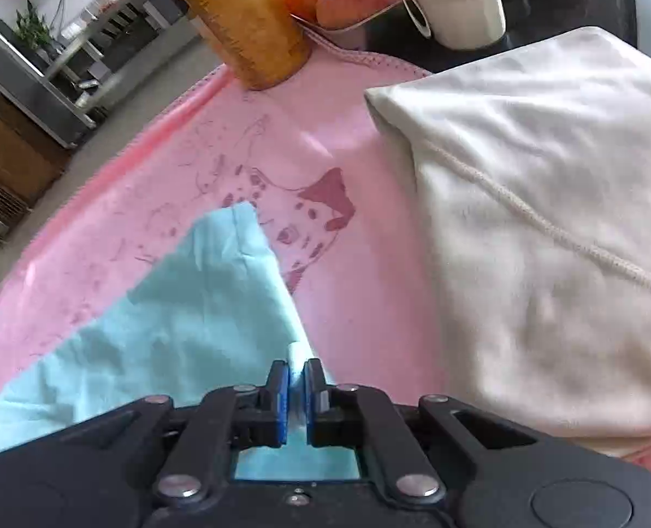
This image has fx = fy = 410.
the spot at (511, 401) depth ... 134 mm.
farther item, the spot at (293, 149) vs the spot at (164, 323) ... The spot at (293, 149).
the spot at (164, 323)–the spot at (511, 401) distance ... 215 mm.
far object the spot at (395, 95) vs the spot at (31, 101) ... The spot at (31, 101).
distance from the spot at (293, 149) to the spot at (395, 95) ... 103 mm.
